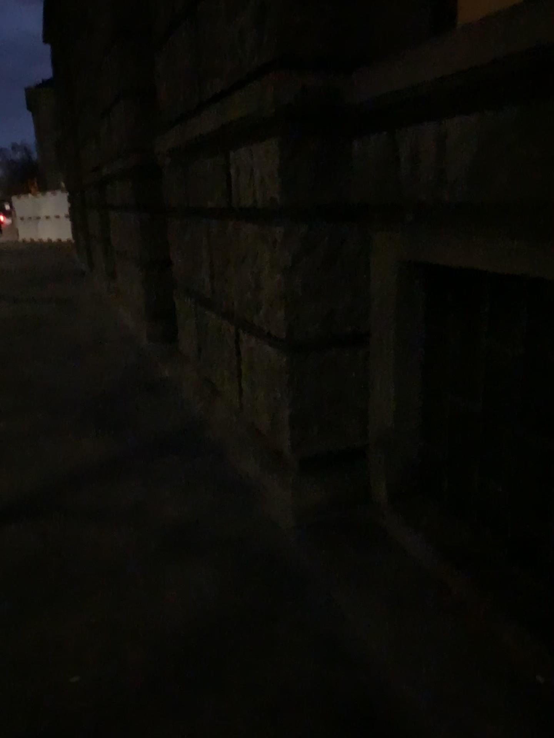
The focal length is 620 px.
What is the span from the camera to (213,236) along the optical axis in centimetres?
328

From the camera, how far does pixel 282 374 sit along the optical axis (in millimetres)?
2447

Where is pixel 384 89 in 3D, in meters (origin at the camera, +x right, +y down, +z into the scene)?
(0.35, -0.87, 1.97)

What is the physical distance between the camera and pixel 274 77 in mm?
2287

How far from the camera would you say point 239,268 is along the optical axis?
9.39 feet

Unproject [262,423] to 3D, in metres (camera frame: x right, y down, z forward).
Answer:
(-0.06, 0.30, 2.94)

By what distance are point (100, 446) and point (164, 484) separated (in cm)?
68

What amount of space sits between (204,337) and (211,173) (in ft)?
3.31

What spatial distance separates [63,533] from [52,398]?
6.49 feet

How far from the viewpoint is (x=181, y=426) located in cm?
376

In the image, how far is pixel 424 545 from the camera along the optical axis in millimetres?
2275

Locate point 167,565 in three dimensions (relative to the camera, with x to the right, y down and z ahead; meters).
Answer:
(-0.42, 0.78, 2.36)

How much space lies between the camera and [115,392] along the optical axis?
14.7 feet

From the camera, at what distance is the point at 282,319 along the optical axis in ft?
7.82

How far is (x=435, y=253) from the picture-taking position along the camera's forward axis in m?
2.05
